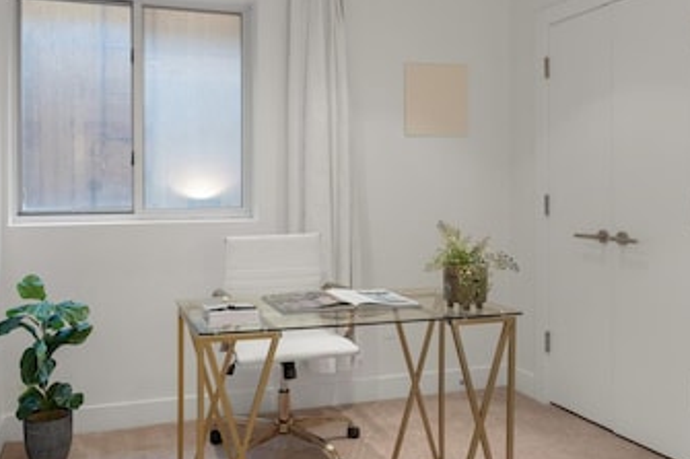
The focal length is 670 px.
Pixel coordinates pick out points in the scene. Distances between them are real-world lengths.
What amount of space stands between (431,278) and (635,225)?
1.23 m

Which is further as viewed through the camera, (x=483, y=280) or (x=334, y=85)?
(x=334, y=85)

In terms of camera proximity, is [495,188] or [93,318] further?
[495,188]

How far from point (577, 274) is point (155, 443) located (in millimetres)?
2446

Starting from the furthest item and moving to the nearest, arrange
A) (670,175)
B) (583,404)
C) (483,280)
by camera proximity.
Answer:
(583,404) > (670,175) > (483,280)

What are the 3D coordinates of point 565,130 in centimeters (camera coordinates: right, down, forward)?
(127, -57, 383)

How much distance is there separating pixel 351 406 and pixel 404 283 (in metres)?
0.81

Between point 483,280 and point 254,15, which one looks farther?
point 254,15

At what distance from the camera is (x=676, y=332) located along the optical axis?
3.13 m

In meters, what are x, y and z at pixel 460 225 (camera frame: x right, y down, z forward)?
(0.73, -0.03, 4.23)

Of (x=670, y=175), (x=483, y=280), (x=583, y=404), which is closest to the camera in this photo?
(x=483, y=280)

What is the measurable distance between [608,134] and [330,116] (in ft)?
4.94

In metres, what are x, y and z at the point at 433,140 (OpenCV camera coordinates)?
(0.55, -0.55, 4.16)

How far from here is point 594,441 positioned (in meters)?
3.41

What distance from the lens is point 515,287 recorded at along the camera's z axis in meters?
4.27

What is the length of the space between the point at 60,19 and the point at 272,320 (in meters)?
2.37

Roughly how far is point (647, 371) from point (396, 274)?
4.88ft

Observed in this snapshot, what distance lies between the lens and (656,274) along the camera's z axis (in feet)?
10.6

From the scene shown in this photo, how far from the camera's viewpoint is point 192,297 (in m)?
3.70

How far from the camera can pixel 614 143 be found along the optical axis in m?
3.47

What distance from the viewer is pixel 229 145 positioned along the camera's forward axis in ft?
13.0

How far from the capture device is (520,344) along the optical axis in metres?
4.30

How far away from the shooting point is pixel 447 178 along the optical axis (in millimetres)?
4197
